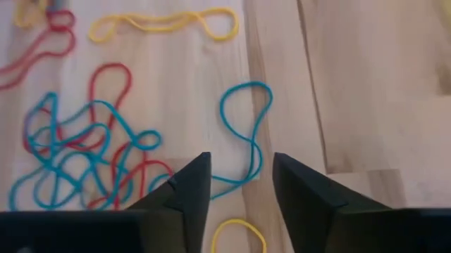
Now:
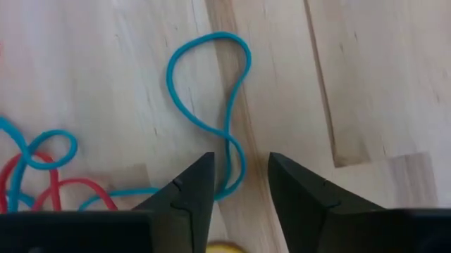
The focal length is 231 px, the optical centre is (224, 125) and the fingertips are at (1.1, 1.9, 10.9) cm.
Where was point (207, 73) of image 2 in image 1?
[245, 103]
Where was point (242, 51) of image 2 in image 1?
[267, 93]
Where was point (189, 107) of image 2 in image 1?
[230, 123]
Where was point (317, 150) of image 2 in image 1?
[314, 160]
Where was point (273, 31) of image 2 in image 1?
[286, 83]
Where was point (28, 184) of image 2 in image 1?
[128, 161]
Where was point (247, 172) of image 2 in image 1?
[263, 166]
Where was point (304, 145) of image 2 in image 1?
[304, 155]
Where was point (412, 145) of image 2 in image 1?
[385, 164]
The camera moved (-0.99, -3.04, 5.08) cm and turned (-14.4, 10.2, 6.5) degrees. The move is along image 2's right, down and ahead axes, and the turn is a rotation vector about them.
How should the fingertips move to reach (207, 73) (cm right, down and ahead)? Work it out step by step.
Match in image 1: (245, 103)
Lens distortion: small
With the camera's turn undone = (245, 103) rotated by (14.4, -10.2, -6.5) degrees = (197, 42)
Shift in y = 42 - 73 = -31 px
Pixels from centre = 42 - 125 = -83 px
Depth = (focal length × move down - pixels from centre × move ahead) / shift = (231 × (-3.04) - (-83) × 5.08) / (-31) = (-702.24 - (-421.64)) / (-31) = -280.6 / (-31) = 9.1 cm
Right of the camera = (x - centre x) × depth / focal length = (207 - 224) × 9.1 / 231 = -0.7 cm
Down from the camera = (y - centre y) × depth / focal length = (73 - 125) × 9.1 / 231 = -2.0 cm
Offset = (right, down, depth) - fingertips = (-0.7, -2.0, 9.1) - (1.1, 1.9, 10.9) = (-1.8, -3.9, -1.8) cm
If I closed now, would that point be between the fingertips? no
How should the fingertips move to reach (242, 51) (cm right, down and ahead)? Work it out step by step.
Match in image 1: (267, 93)
Lens distortion: small
With the camera's turn undone = (267, 93) rotated by (14.4, -10.2, -6.5) degrees = (219, 29)
Shift in x = 219 - 242 = -23 px
Pixels from centre = 219 - 224 = -5 px
Depth = (focal length × move right - pixels from centre × move ahead) / shift = (231 × (-0.99) - (-5) × 5.08) / (-23) = (-228.69 - (-25.4)) / (-23) = -203.29 / (-23) = 8.8 cm
Right of the camera = (x - centre x) × depth / focal length = (242 - 224) × 8.8 / 231 = 0.7 cm
Down from the camera = (y - centre y) × depth / focal length = (51 - 125) × 8.8 / 231 = -2.8 cm
Offset = (right, down, depth) - fingertips = (0.7, -2.8, 8.8) - (1.1, 1.9, 10.9) = (-0.4, -4.7, -2.1) cm
If I closed now, would that point be between the fingertips? no
